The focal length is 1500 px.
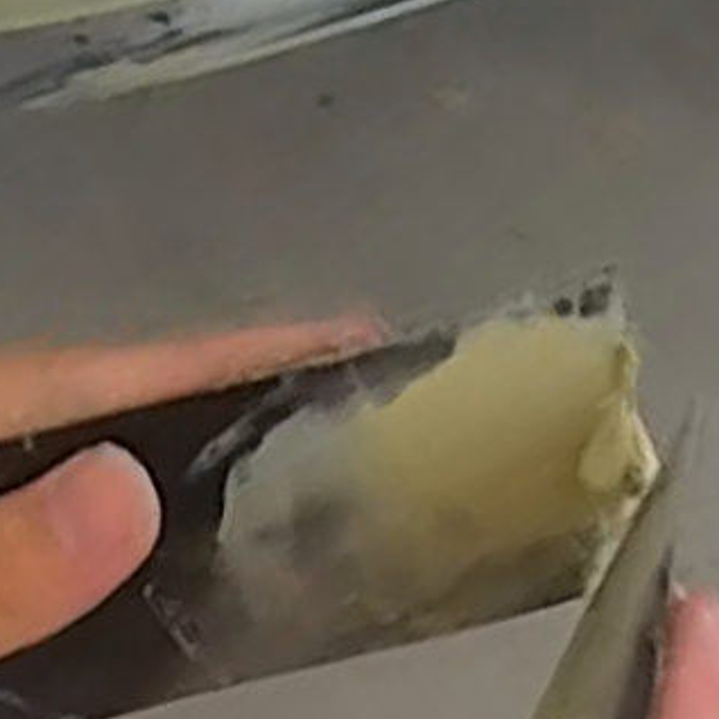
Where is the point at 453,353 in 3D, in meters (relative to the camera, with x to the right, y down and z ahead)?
(0.013, -0.001, 0.219)

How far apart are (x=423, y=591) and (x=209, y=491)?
0.05m

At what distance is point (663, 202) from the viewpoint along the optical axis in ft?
3.11

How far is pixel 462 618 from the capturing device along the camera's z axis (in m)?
0.27

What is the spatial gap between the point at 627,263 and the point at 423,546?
69.7 cm

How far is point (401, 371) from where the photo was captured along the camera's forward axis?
22.1 centimetres

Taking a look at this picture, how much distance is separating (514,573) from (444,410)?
4.5 cm

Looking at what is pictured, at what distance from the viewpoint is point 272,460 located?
0.23m

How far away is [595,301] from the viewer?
217 mm

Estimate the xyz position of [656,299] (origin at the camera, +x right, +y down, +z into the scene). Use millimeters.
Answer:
(180, -36, 926)

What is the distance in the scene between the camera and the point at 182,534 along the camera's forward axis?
240 millimetres

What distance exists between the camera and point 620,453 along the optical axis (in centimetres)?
23.2

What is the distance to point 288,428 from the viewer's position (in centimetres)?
22.6

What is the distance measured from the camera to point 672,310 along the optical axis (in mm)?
925

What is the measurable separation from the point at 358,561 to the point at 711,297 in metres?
0.72

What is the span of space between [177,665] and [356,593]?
0.04 m

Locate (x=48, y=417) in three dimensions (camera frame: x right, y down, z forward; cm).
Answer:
(-4.6, 0.9, 22.1)
